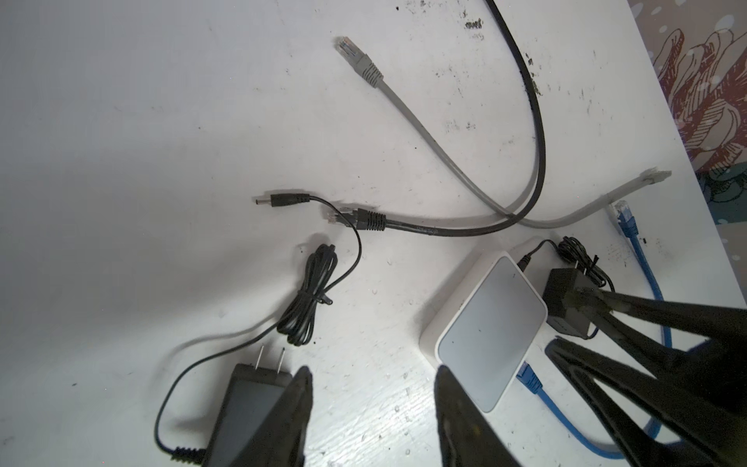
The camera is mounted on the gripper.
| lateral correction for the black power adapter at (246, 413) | left 0.066 meters |
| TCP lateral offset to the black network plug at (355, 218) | left 0.010 meters |
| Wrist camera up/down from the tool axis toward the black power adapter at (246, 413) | down |
